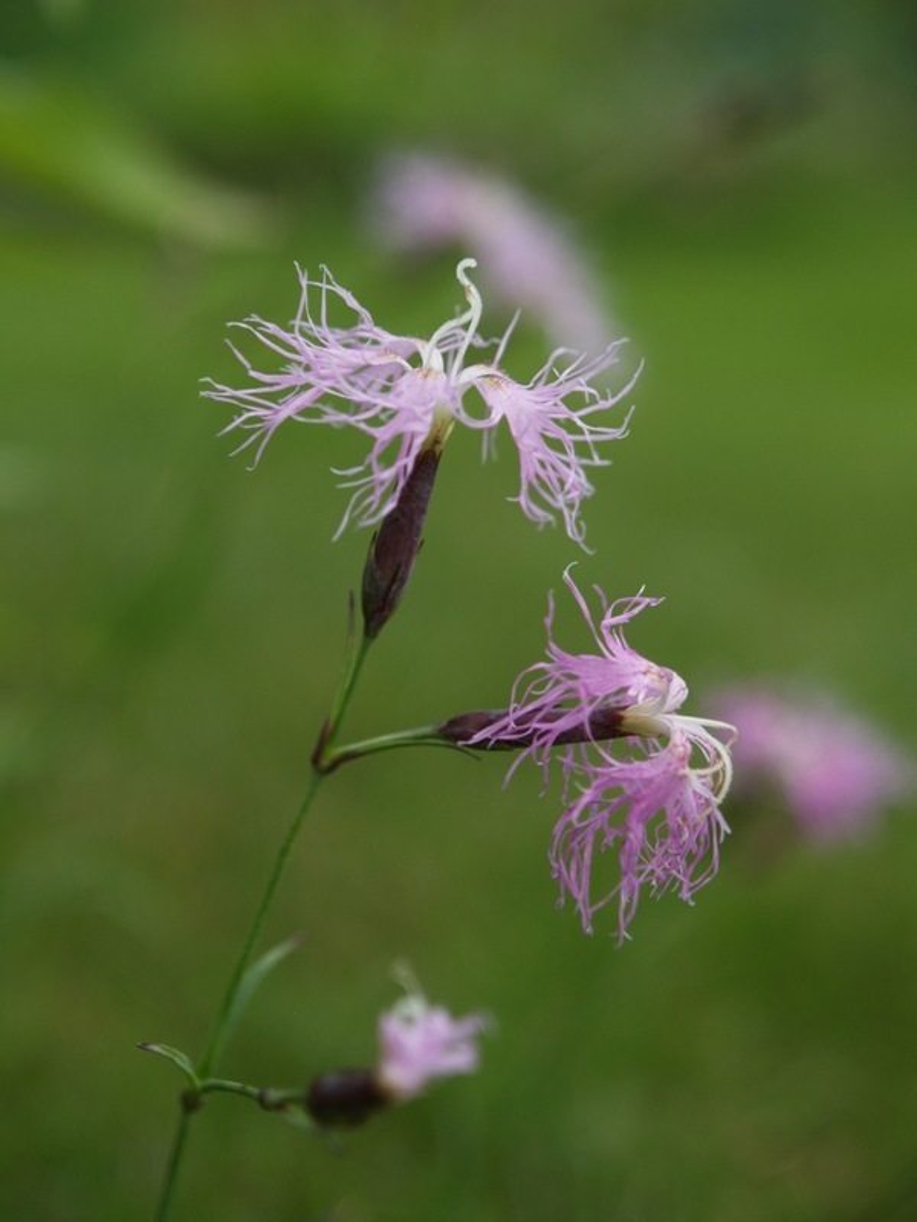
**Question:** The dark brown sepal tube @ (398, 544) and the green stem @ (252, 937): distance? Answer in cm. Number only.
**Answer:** 5.1

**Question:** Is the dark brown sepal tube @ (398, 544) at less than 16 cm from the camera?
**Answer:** No

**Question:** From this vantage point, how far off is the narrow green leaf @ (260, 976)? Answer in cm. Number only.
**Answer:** 30.2

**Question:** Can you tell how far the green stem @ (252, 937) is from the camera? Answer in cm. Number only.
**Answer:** 28.6

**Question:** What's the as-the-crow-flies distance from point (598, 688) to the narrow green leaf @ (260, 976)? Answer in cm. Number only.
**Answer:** 6.0

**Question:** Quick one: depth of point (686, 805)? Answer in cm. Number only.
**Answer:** 28.3

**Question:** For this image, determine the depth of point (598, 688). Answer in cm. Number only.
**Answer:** 28.4

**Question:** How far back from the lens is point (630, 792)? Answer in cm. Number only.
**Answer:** 28.4

